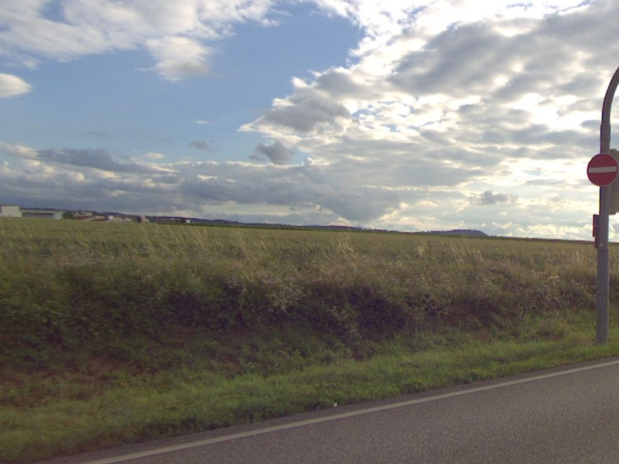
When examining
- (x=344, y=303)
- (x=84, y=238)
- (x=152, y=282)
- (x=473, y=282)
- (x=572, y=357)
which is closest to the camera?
(x=572, y=357)

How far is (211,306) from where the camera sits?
10353 millimetres

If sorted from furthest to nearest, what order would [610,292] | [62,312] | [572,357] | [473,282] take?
[610,292], [473,282], [62,312], [572,357]

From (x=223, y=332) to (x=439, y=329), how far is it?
4280 mm

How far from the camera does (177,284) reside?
1029cm

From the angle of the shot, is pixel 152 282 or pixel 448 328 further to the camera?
pixel 448 328

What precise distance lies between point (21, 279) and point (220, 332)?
2.85m

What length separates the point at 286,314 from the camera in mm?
10975

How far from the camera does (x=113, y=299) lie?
9816 millimetres

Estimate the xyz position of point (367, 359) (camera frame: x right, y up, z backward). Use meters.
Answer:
(0.98, -2.06, -10.47)

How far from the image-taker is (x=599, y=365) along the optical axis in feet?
26.0

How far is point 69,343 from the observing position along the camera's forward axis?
362 inches

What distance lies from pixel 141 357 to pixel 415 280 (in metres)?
5.74

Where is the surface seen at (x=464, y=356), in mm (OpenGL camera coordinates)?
(2306, -1773, -9020)

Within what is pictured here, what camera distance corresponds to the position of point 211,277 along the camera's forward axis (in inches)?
428

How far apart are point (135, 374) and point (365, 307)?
4378mm

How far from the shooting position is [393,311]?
11.8m

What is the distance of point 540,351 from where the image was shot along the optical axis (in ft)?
30.5

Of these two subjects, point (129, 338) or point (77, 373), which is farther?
point (129, 338)

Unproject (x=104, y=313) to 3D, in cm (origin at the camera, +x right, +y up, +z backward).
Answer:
(-292, -116, -970)

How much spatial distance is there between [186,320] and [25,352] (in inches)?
88.2

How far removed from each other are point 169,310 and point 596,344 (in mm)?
6926

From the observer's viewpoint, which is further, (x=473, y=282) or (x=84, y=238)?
(x=84, y=238)
